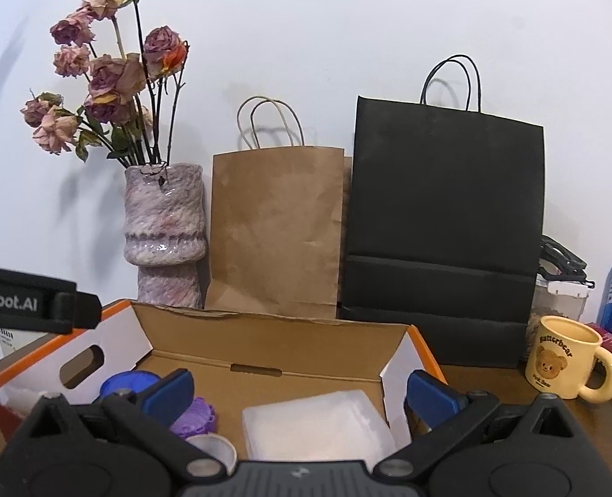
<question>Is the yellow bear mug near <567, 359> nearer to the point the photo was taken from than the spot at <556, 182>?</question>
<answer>yes</answer>
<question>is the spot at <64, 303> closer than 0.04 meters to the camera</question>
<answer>no</answer>
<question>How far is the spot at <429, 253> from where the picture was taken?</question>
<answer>37.0 centimeters</answer>
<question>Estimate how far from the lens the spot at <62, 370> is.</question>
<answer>22.3 centimeters</answer>
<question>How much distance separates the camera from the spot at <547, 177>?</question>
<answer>42.0 centimeters</answer>
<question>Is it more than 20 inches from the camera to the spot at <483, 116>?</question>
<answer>no</answer>
